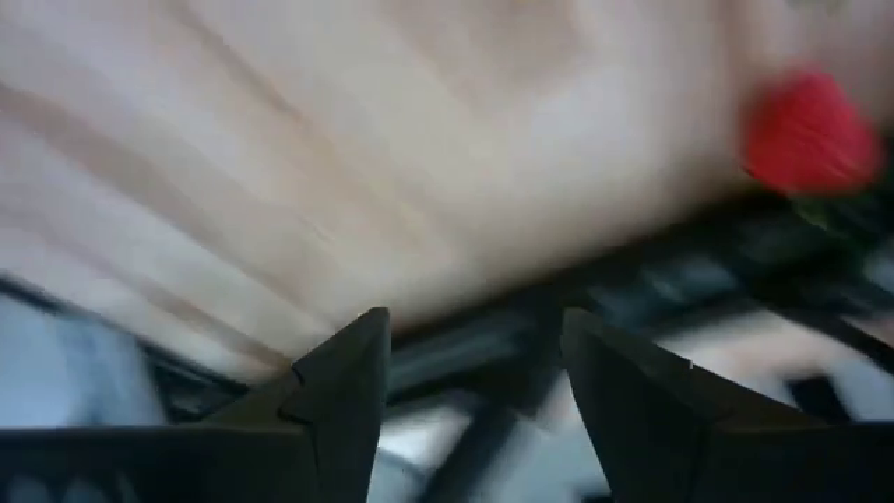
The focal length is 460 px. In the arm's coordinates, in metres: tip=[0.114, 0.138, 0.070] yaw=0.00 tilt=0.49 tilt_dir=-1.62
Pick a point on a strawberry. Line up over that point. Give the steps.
Strawberry: at (808, 137)
Going straight down, the gripper lands at: (482, 134)
Gap right in the image ~ 0.098 m
Gap up in the image ~ 0.014 m
Image right, in the arm's axes = (cos(yaw), sin(yaw)) = (cos(0.00), sin(0.00)) = (1.000, 0.000)
Image up, in the arm's axes = (-sin(yaw), cos(yaw)) = (0.000, 1.000)
Move = gap right * image right + gap up * image up = 0.098 * (1.000, 0.000) + 0.014 * (0.000, 1.000) = (0.098, 0.014) m
Target = tip + move = (0.114, 0.138) + (0.098, 0.014) = (0.212, 0.152) m
Distance to move = sqrt(0.098**2 + 0.014**2) = 0.099 m
Lined up before moving (within 0.02 m)? 0.099 >= 0.02, so no
